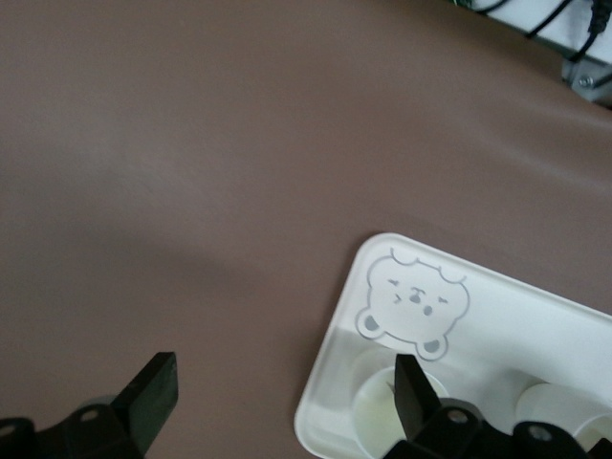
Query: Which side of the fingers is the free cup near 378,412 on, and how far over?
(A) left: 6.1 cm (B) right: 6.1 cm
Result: B
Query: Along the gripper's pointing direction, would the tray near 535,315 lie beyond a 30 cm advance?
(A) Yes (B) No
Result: B
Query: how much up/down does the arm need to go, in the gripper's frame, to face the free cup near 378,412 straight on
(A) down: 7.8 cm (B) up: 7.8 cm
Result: A
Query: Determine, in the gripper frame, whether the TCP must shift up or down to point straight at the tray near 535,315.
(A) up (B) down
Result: B
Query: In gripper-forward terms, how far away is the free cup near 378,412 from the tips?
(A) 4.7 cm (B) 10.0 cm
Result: B
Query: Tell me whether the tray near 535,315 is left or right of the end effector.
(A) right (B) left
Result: A
